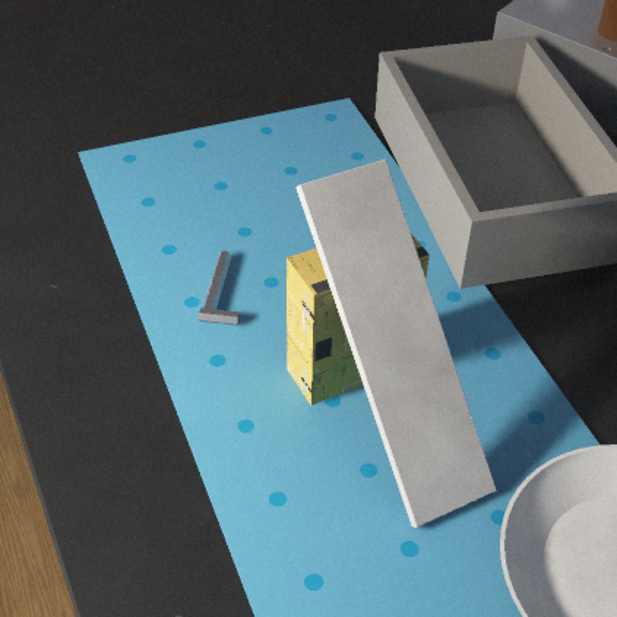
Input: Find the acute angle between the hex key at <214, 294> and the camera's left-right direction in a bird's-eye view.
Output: 82°.
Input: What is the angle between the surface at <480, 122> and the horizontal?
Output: 0°.
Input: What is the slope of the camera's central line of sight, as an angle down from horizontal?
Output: 45°.
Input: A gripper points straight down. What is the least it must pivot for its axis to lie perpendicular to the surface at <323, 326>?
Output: 90°.
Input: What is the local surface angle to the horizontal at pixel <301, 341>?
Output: 90°.
